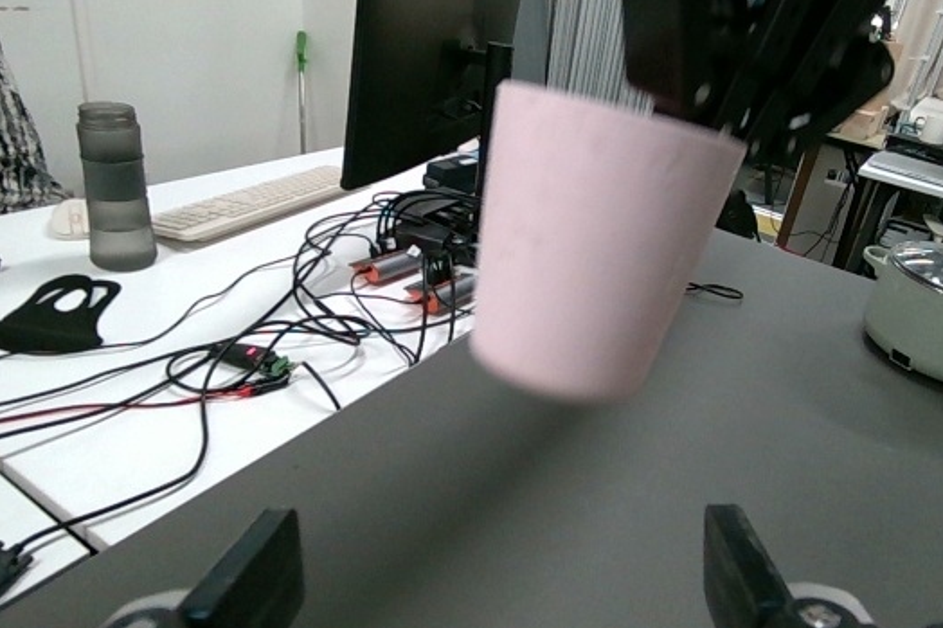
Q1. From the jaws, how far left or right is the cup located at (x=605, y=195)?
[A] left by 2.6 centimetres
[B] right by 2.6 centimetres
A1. B

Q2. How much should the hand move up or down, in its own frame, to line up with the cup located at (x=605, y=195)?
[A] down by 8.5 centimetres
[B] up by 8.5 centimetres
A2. B

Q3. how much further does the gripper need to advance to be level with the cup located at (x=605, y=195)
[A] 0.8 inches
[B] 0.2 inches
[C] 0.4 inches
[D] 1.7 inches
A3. D

